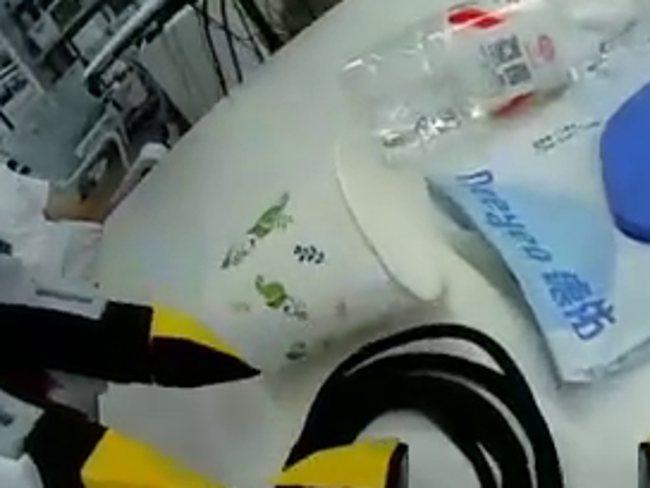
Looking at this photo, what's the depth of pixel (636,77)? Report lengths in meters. Pixel (636,77) sits about 0.180 m away.
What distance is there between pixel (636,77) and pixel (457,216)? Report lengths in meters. Roughly 0.104 m in a straight line.
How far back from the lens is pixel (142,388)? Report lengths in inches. It's 12.0 in away.
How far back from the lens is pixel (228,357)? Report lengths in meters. 0.174 m.
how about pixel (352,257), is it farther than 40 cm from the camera no
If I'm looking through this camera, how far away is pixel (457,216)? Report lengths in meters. I'd estimate 0.188 m.
